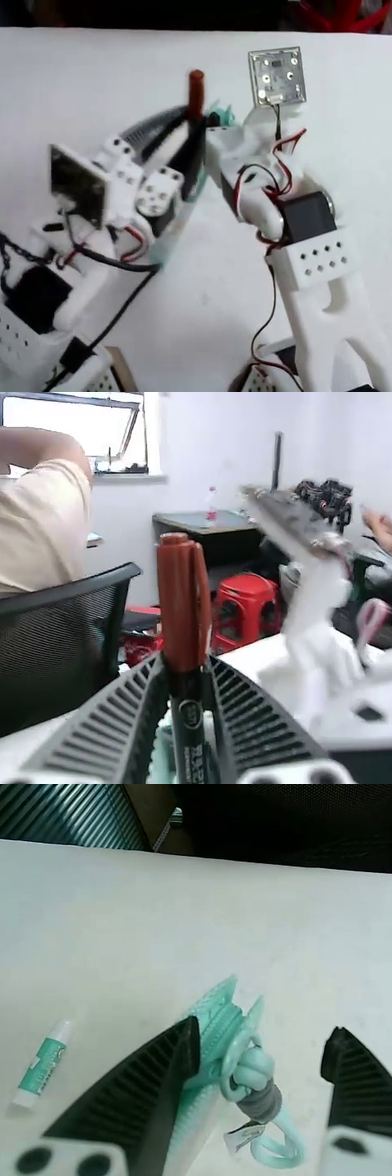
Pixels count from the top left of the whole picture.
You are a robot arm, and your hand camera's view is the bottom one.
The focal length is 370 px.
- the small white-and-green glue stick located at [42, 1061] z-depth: 30.2 centimetres
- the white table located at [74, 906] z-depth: 36.2 centimetres
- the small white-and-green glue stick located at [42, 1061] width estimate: 1.8 centimetres
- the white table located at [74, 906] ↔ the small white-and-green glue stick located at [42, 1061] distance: 14.9 centimetres
